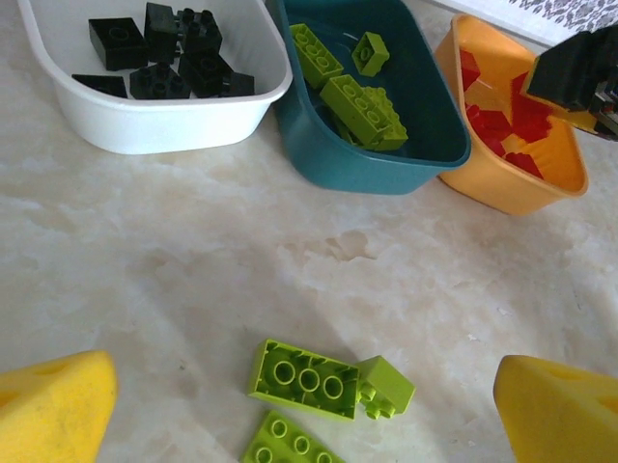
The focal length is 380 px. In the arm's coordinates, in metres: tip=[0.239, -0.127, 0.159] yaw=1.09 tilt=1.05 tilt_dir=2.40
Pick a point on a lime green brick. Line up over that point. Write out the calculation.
Lime green brick: at (384, 391)
Spot straight below the gripper: (194, 420)
Offset right in the picture ≈ 0.103 m
Offset up in the picture ≈ 0.018 m
Picture right, in the arm's axes = (cos(yaw), sin(yaw)) = (cos(1.09), sin(1.09)) = (0.462, 0.887)
Picture up, in the arm's axes = (-sin(yaw), cos(yaw)) = (-0.887, 0.462)
Move = offset right * picture right + offset up * picture up = 0.103 * (0.462, 0.887) + 0.018 * (-0.887, 0.462) = (0.032, 0.100) m
Target = tip + move = (0.239, -0.127) + (0.032, 0.100) = (0.271, -0.027) m
Distance to move = sqrt(0.032^2 + 0.100^2) = 0.105 m
Lined up to begin with (within 0.02 m)? 0.105 >= 0.02, so no
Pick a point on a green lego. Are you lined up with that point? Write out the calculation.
Green lego: at (293, 376)
Spot straight below the gripper: (194, 420)
Offset right in the picture ≈ 0.048 m
Offset up in the picture ≈ 0.024 m
Picture right, in the arm's axes = (cos(yaw), sin(yaw)) = (cos(1.09), sin(1.09)) = (0.462, 0.887)
Picture up, in the arm's axes = (-sin(yaw), cos(yaw)) = (-0.887, 0.462)
Move = offset right * picture right + offset up * picture up = 0.048 * (0.462, 0.887) + 0.024 * (-0.887, 0.462) = (0.001, 0.054) m
Target = tip + move = (0.239, -0.127) + (0.001, 0.054) = (0.240, -0.073) m
Distance to move = sqrt(0.001^2 + 0.054^2) = 0.054 m
Lined up (within 0.02 m)? 0.054 >= 0.02, so no
